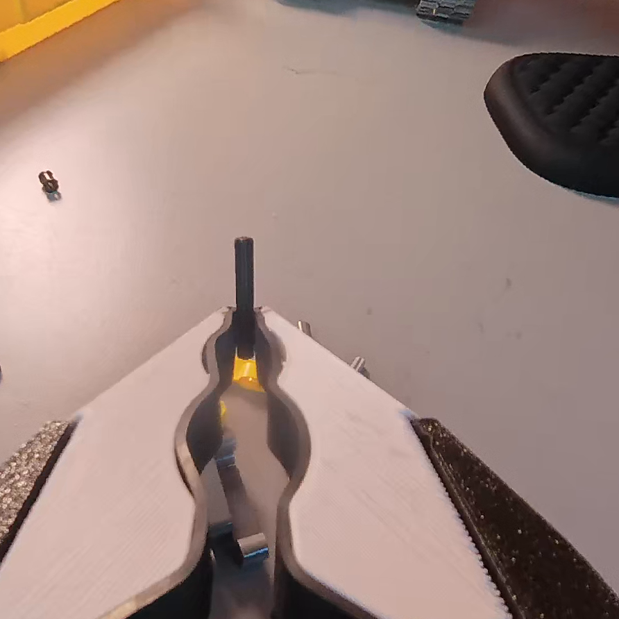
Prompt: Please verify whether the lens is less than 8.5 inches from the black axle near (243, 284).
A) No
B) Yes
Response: B

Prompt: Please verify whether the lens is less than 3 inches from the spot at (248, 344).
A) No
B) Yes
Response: A

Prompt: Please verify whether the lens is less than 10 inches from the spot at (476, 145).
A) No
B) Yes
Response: A

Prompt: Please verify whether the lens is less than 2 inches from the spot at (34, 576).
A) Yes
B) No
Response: B

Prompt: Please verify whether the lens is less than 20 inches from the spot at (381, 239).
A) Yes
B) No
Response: A

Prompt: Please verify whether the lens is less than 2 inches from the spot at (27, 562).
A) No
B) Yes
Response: A

